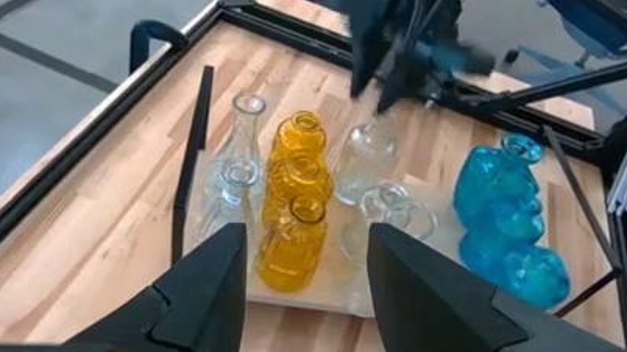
- Would the surface at <2, 117> be more than 300 centimetres from the camera in this shot?
- nope
- How far is the surface at <364, 161> from me, looking through this camera (cm)?
- approx. 60.3 centimetres
- How much distance separates the camera from the surface at <510, 109> (cm)?
- approx. 95.5 centimetres
- please estimate depth for the surface at <66, 148>
(in cm)
- approx. 63.3 centimetres
